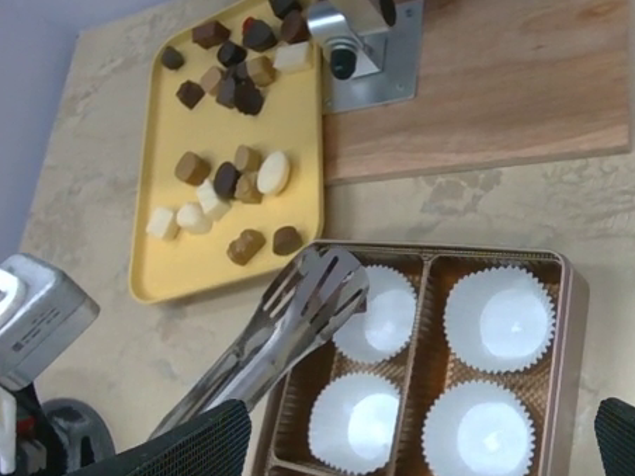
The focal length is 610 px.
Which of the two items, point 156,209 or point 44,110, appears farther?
point 44,110

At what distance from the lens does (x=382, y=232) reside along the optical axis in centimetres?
49.6

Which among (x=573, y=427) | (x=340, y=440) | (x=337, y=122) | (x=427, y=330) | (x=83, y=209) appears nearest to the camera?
(x=573, y=427)

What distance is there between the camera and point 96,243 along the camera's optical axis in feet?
2.35

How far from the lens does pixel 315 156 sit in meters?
0.53

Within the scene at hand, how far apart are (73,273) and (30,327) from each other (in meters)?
0.51

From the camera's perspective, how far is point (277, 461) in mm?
426

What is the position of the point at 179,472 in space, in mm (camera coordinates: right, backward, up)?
(-23, -108, -40)

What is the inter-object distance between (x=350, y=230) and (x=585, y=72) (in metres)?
0.22

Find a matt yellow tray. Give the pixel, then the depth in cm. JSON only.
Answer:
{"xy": [156, 273], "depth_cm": 61.5}

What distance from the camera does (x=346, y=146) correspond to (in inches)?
20.92

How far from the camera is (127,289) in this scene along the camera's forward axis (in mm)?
660

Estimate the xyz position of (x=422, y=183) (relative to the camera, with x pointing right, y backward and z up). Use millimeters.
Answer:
(85, -489, 44)

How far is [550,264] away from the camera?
1.187 feet

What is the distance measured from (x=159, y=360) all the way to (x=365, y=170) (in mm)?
267

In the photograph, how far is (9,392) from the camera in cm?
24.9

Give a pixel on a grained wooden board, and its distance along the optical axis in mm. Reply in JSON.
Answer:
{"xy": [514, 55], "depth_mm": 461}

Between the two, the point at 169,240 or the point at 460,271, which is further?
the point at 169,240

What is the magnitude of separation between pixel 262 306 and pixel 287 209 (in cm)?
18.3
